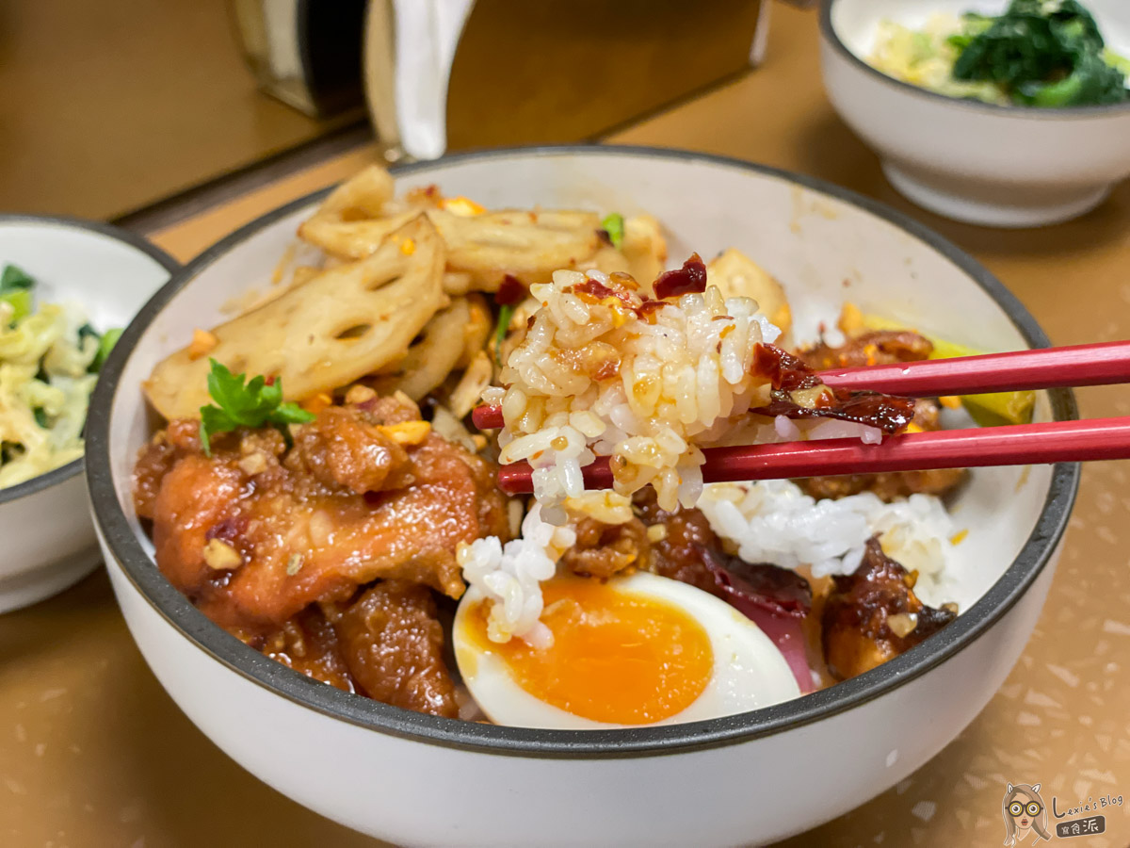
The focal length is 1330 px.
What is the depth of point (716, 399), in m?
0.178
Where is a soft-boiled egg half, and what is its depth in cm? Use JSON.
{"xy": [621, 657], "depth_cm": 22.8}
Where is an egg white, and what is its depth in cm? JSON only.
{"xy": [719, 696], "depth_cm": 22.3}
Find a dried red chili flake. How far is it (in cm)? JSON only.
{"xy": [831, 399], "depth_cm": 18.5}
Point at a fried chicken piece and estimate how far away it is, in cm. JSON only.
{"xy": [312, 514], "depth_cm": 23.5}
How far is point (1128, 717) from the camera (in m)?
0.242
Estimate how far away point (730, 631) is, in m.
0.233
